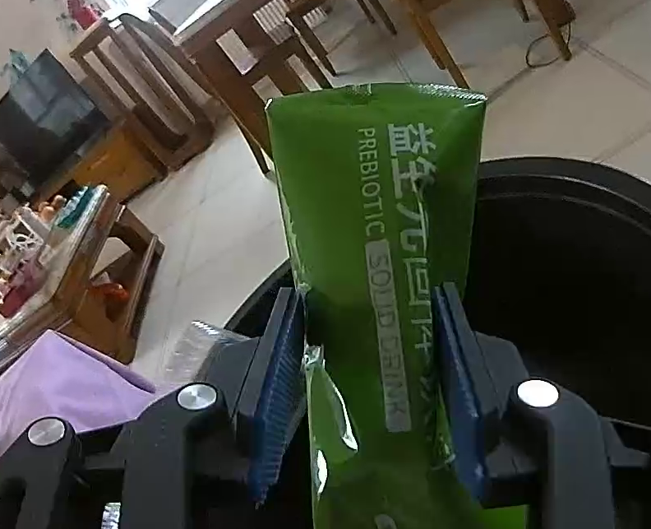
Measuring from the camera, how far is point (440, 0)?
1442 millimetres

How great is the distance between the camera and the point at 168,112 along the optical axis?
329.6 centimetres

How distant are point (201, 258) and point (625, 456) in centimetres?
224.5

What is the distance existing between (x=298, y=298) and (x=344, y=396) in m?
0.024

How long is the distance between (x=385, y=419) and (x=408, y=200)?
0.047m

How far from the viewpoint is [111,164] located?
331.6 cm

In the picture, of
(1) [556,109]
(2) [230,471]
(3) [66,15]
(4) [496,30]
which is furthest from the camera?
(3) [66,15]

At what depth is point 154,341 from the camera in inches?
78.82

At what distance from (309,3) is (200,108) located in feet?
3.940

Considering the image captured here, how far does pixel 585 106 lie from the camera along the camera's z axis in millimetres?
1281

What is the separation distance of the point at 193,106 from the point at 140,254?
137.1 cm

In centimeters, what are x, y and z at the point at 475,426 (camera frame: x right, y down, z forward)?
(2.3, 2.6, 7.4)

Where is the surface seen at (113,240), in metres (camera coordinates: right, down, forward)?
(-1.153, -0.095, 2.598)

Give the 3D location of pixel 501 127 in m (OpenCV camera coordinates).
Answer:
(0.554, -0.423, 1.484)

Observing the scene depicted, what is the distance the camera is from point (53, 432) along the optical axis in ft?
0.234

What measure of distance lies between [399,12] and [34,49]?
8.978 feet

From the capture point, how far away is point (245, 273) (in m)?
1.895

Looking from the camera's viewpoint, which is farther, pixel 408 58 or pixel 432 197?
pixel 408 58

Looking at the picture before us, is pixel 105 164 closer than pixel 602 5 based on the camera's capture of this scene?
No

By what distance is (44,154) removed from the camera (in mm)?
3453

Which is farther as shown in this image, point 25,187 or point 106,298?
point 25,187

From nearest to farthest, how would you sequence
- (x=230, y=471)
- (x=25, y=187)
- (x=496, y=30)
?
(x=230, y=471), (x=496, y=30), (x=25, y=187)

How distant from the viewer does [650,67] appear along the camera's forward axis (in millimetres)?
1185
